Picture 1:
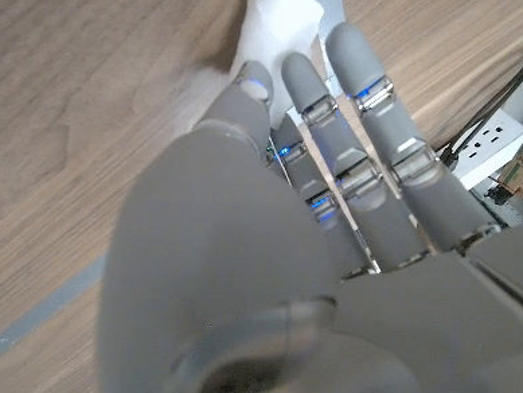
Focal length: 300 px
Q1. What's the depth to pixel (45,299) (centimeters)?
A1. About 23.0 cm.

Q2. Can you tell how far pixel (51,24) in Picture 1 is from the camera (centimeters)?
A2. About 12.0 cm.

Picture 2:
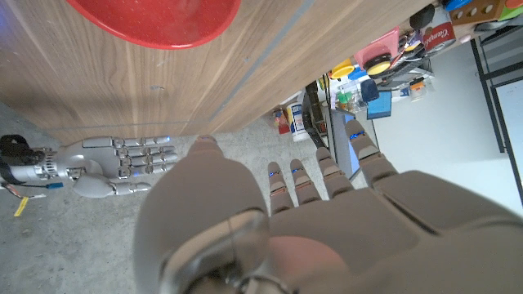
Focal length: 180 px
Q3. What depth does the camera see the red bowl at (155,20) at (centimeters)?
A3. About 23.7 cm.

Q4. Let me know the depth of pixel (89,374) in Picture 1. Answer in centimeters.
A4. About 36.0 cm.

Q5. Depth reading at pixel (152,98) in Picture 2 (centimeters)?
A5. About 48.3 cm.

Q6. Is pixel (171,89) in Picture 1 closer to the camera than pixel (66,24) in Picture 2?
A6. Yes.

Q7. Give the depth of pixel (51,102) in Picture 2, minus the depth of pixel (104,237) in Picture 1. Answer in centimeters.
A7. 18.6 cm.

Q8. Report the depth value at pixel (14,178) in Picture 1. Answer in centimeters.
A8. About 15.5 cm.

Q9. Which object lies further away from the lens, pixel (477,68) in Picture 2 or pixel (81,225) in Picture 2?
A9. Pixel (477,68) in Picture 2.

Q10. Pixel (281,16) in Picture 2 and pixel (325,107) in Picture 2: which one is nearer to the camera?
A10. Pixel (281,16) in Picture 2.

